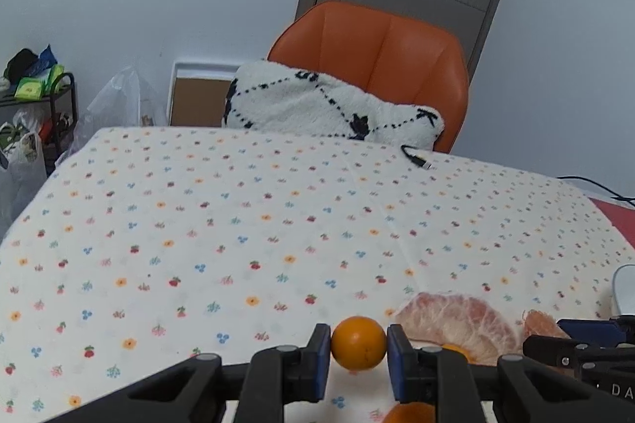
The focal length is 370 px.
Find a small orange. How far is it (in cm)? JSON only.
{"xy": [357, 338], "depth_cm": 14.6}
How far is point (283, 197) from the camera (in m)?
0.312
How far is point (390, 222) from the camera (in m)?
0.322
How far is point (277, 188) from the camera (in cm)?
32.2
